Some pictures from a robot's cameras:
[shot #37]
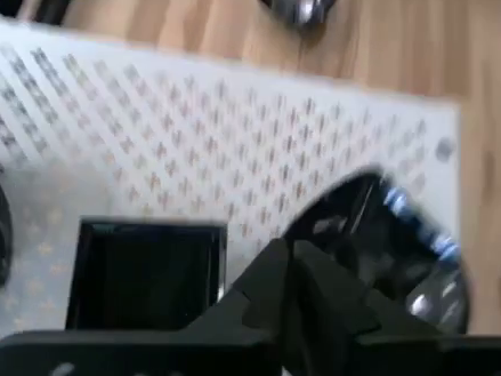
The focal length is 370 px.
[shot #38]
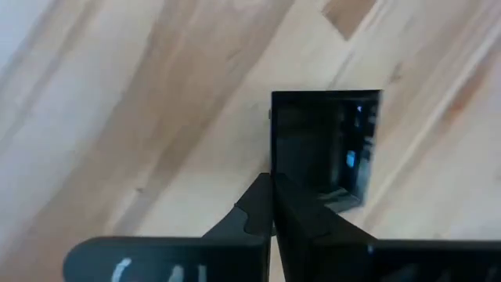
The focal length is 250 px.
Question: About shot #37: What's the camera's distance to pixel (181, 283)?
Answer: 0.159 m

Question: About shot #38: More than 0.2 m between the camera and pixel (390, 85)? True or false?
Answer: False

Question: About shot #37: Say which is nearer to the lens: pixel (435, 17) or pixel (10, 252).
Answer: Pixel (10, 252)

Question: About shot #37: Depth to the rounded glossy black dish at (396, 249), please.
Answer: 0.152 m

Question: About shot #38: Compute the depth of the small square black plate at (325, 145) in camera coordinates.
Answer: 0.134 m

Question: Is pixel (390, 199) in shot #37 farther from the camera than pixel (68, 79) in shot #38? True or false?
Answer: True

